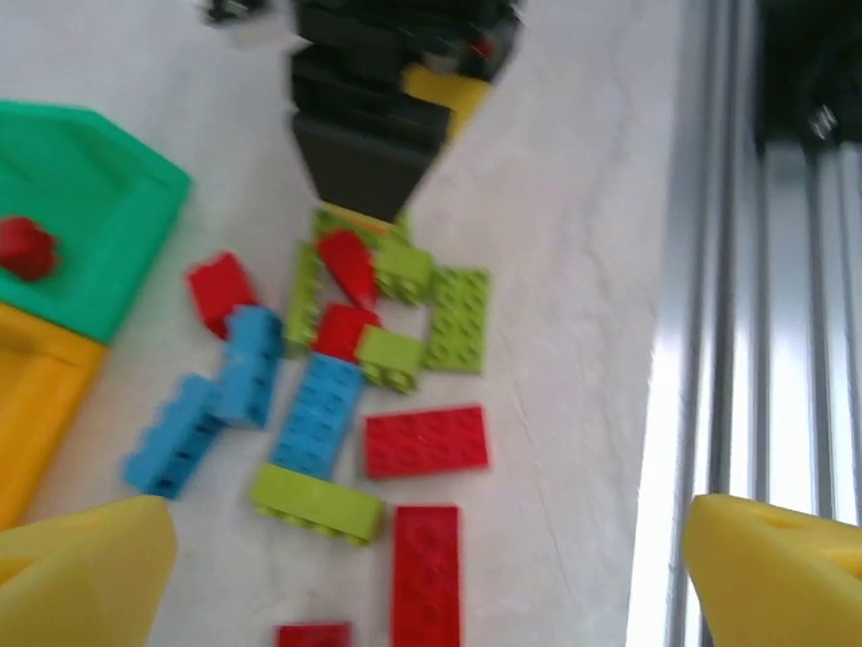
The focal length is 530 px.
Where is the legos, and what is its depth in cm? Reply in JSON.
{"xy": [338, 391], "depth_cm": 28.6}
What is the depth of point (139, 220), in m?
0.320
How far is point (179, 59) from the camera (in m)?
0.435
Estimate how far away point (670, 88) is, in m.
0.373
